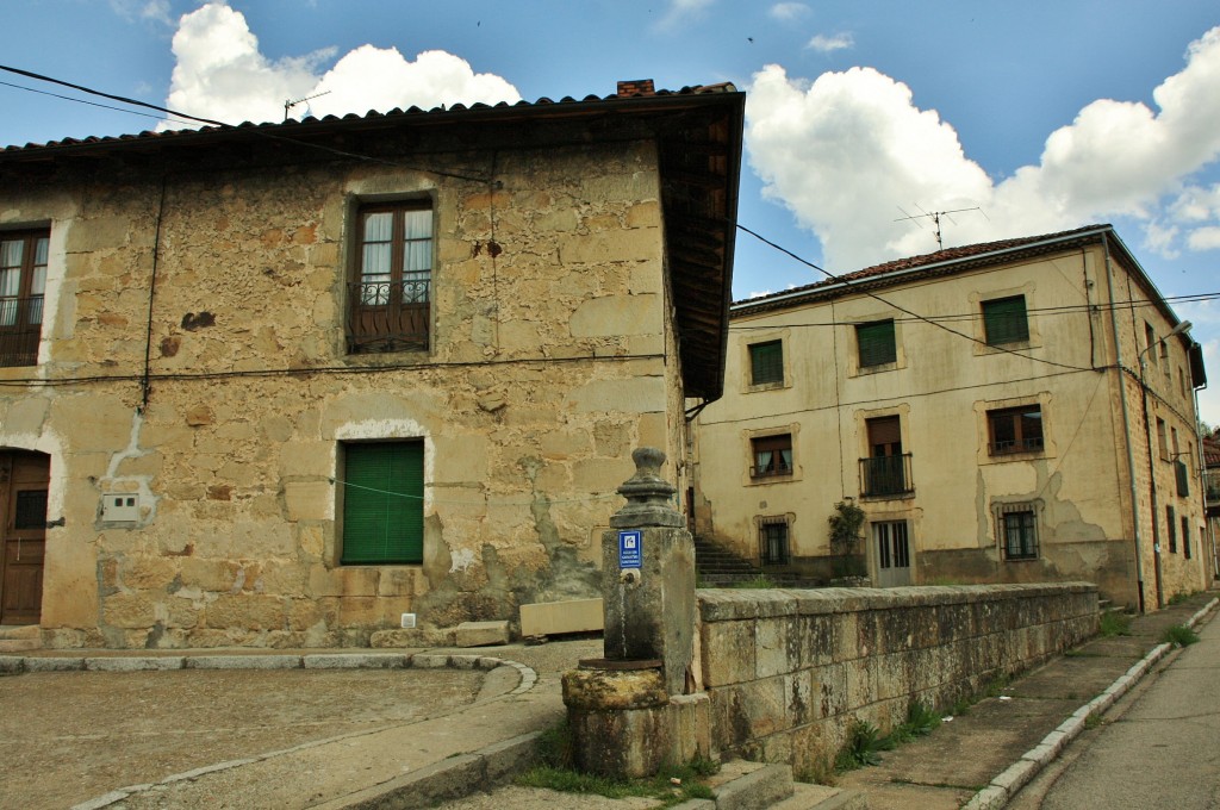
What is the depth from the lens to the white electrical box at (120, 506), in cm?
878.9
